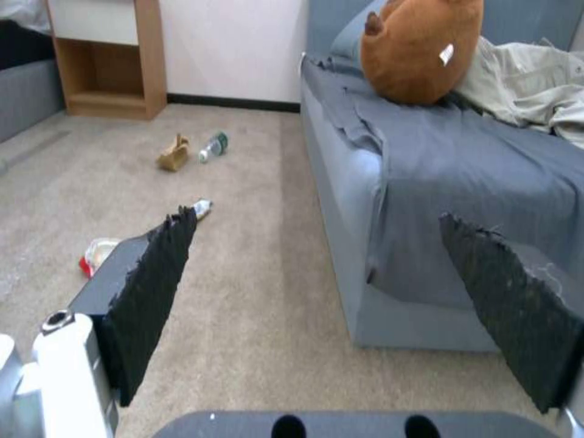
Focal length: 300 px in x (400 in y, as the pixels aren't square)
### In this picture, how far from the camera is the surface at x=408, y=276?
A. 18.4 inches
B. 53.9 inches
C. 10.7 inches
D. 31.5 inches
A.

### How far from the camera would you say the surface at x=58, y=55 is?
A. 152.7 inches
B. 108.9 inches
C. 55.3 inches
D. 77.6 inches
C.

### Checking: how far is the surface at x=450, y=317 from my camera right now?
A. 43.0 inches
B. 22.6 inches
B.

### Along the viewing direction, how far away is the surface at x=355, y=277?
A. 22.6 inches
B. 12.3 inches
A.

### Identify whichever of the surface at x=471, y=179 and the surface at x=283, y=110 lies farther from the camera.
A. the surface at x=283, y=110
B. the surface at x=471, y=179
A.

